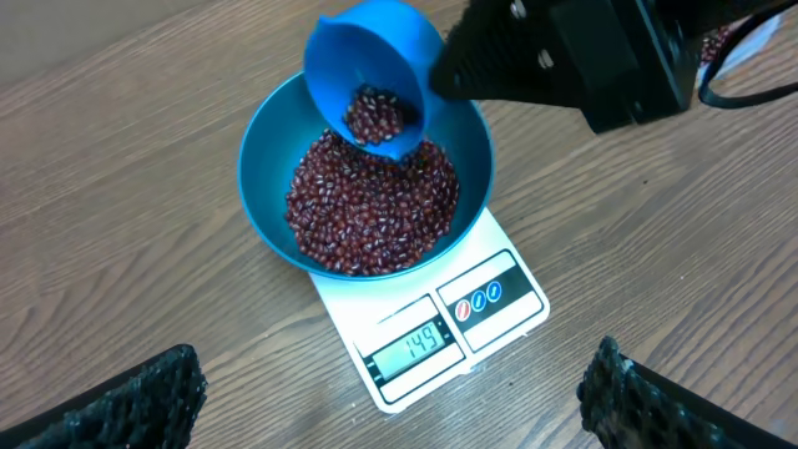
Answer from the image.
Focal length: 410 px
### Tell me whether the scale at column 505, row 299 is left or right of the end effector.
right

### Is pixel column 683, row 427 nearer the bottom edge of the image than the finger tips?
yes

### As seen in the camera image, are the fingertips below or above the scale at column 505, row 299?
below

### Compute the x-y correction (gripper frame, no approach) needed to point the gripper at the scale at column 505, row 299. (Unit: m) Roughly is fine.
right by 0.08 m / down by 0.12 m

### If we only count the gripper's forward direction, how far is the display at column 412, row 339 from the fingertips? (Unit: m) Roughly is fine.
0.16 m

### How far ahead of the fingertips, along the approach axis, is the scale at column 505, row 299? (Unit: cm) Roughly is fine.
19 cm

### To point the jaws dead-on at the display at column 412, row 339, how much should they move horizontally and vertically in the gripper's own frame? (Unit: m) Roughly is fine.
right by 0.01 m / down by 0.14 m

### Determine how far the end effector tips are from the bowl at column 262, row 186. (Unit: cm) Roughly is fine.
22 cm

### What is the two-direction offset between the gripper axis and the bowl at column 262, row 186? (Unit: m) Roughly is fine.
left by 0.10 m / down by 0.03 m

